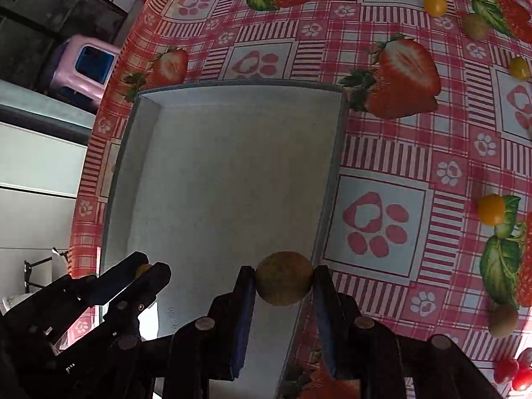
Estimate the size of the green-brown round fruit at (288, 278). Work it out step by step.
Physical span ≈ 2.5 cm
Endpoints: (255, 278), (311, 278)
Span in the image = 311 − 255 = 56 px
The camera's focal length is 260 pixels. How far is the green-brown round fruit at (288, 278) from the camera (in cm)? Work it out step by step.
Distance = focal length × physical span / span in the image = 260 × 2.5 / 56 = 11.6 cm
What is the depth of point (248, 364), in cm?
18.7
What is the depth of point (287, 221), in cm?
18.8
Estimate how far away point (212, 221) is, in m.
0.21
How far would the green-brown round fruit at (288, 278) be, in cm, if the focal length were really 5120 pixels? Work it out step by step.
Distance = focal length × physical span / span in the image = 5120 × 2.5 / 56 = 228.6 cm
